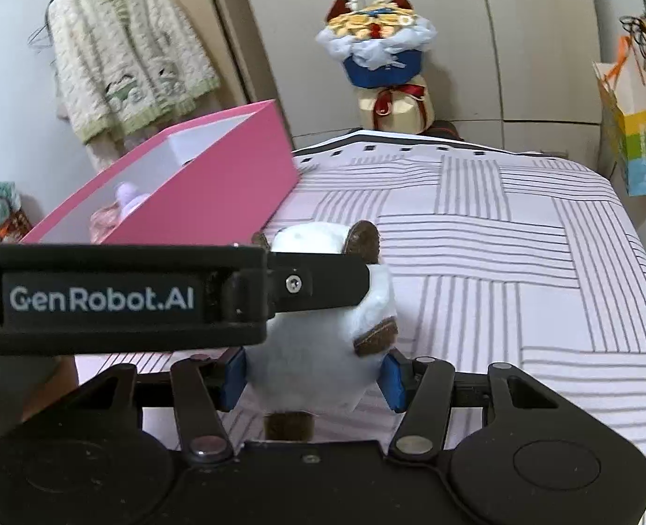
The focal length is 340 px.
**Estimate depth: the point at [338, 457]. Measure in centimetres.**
Roughly 5.5cm.

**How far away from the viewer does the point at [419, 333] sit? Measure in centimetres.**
Roughly 22.2cm.

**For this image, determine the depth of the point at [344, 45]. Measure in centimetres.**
Roughly 66.1cm.

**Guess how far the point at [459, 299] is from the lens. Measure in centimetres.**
Roughly 23.5cm.

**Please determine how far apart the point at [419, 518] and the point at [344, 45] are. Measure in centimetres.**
Roughly 80.8cm.

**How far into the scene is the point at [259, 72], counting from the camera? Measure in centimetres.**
Roughly 119.2cm.

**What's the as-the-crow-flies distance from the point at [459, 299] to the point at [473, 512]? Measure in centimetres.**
Roughly 21.1cm.

